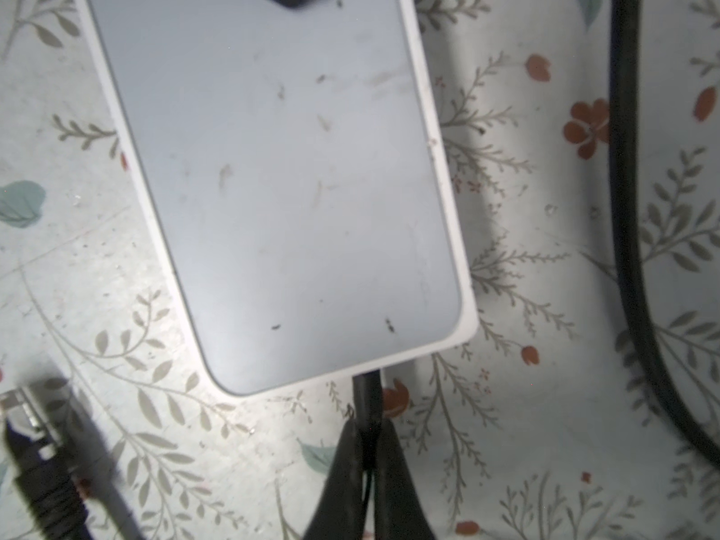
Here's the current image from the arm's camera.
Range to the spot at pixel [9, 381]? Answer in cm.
9.8

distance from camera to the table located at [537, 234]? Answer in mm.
94

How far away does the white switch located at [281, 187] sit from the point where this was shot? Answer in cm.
7.3

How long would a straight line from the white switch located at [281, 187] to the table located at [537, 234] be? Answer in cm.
7.8

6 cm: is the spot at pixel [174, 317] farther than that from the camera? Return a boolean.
true

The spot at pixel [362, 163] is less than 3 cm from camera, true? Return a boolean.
false

